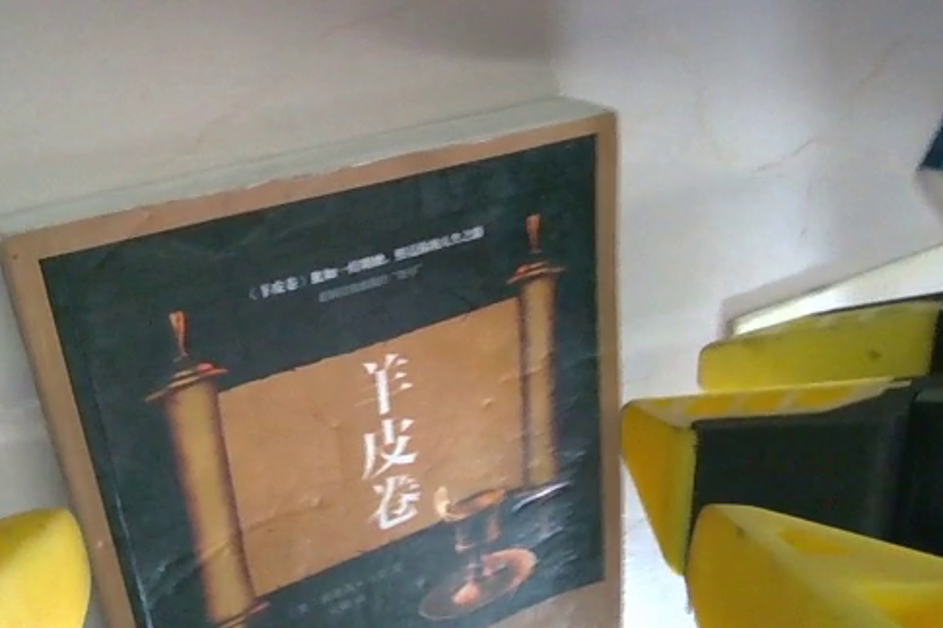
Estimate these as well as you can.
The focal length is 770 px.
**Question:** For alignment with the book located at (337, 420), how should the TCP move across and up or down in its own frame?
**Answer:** 1.1 centimeters to the left / 3.9 centimeters down

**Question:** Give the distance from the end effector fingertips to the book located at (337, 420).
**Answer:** roughly 8.7 centimeters

